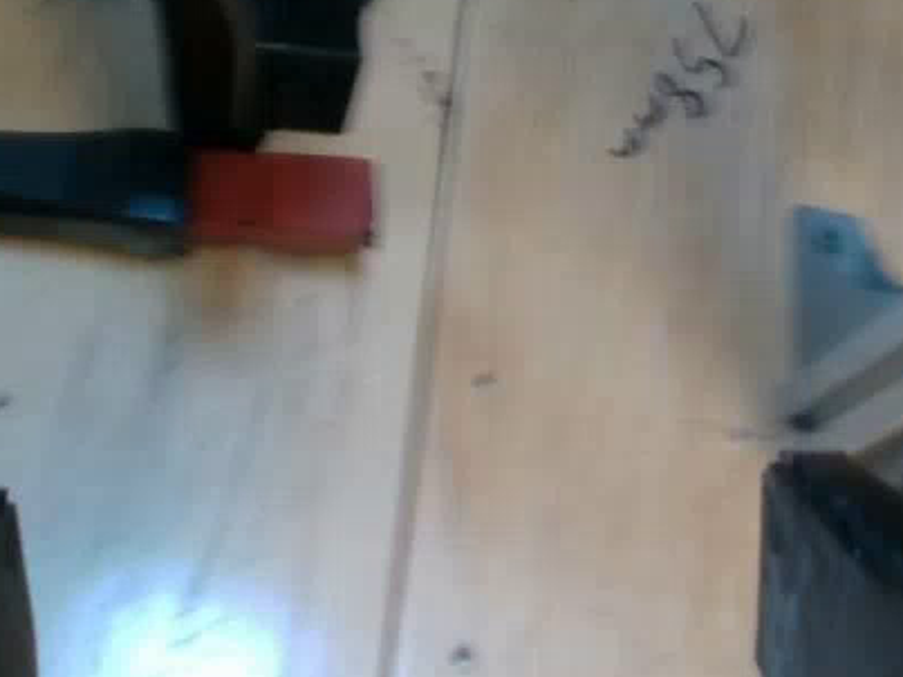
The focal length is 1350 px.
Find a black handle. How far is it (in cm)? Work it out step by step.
Location: (108, 189)
Endpoints: (35, 234), (36, 135)
Apparent size = √((36 - 35)² + (234 - 135)²) = 99 px
Physical size ≈ 2.4 cm
Depth = focal length · physical size / apparent size = 1350 · 2.4 / 99 = 32.7 cm
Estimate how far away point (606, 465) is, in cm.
34.7
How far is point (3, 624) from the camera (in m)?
0.111
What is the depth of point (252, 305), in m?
0.346
